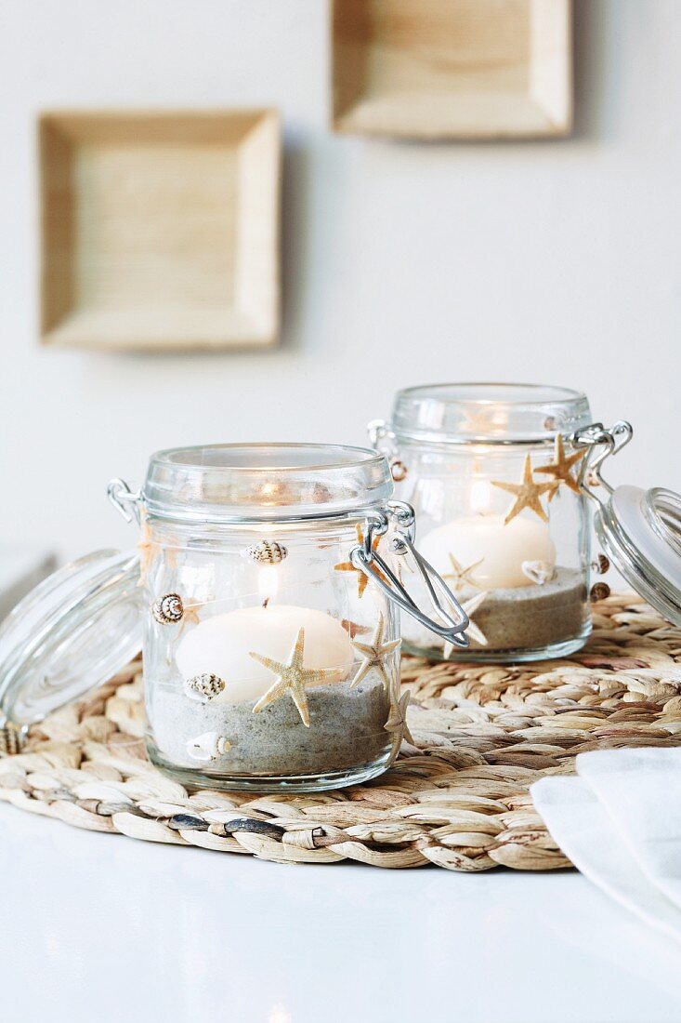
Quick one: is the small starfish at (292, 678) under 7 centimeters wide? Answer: Yes.
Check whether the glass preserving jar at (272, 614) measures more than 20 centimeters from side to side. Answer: No.
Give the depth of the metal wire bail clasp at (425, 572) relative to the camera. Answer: Roughly 62.4 centimeters.
